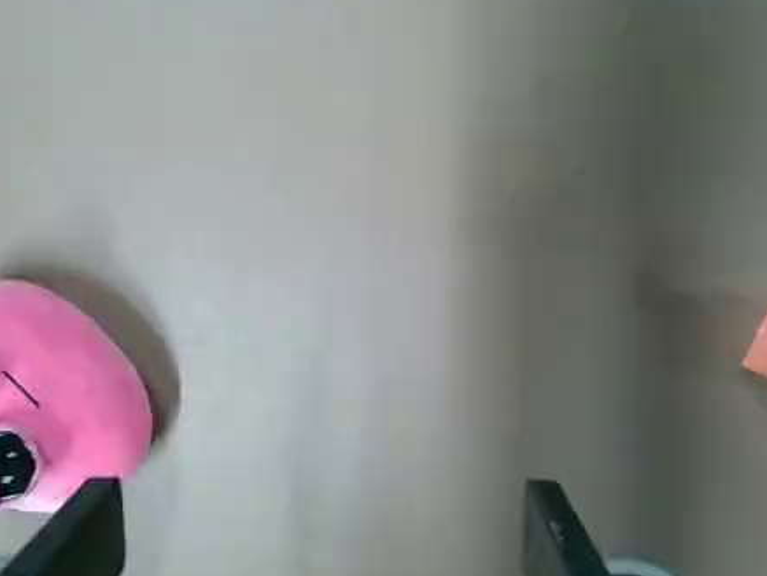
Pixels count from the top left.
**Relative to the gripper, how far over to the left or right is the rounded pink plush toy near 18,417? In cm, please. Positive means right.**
-23.1

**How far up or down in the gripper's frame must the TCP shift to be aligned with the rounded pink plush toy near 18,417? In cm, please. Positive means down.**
8.8

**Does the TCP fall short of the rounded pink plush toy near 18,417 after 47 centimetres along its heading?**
no

